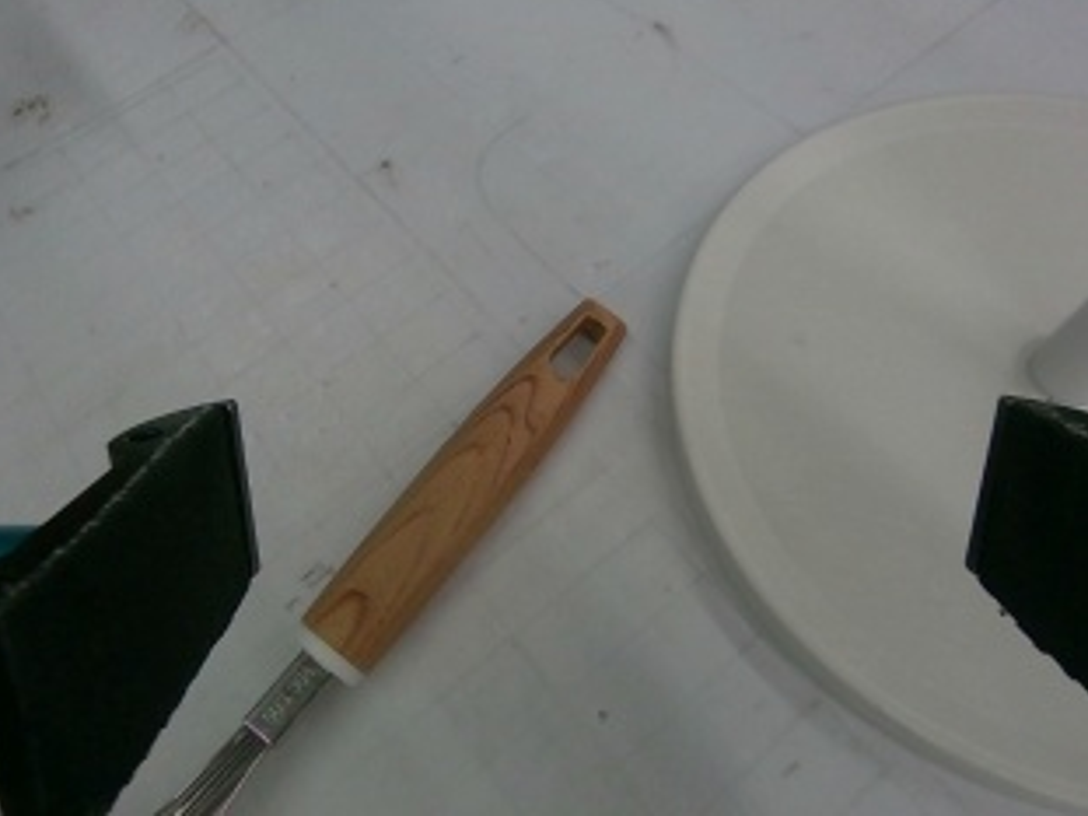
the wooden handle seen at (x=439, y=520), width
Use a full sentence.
Side to side, the width of the wooden handle seen at (x=439, y=520) is about 0.9 inches.
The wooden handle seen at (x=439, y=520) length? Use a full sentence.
The true length of the wooden handle seen at (x=439, y=520), not its pixel size, is 4.6 inches.
